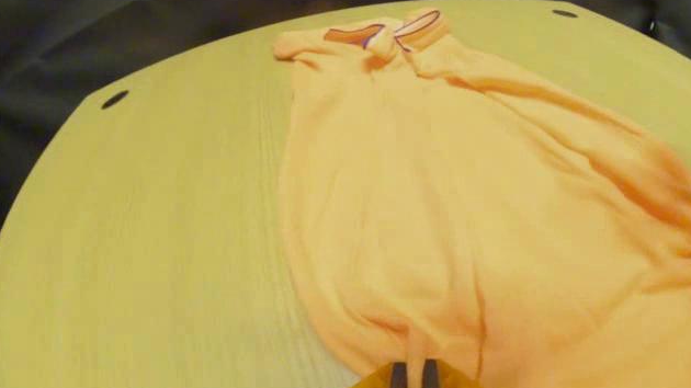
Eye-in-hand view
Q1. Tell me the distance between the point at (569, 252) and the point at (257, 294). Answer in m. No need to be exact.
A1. ~0.18 metres

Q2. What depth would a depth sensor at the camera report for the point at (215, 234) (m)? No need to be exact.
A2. ~0.23 metres

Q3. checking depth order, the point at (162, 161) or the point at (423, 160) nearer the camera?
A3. the point at (423, 160)

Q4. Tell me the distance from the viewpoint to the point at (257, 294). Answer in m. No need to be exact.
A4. ~0.19 metres

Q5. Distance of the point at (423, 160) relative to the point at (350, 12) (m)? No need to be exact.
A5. ~0.56 metres

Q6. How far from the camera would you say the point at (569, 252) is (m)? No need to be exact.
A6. ~0.16 metres

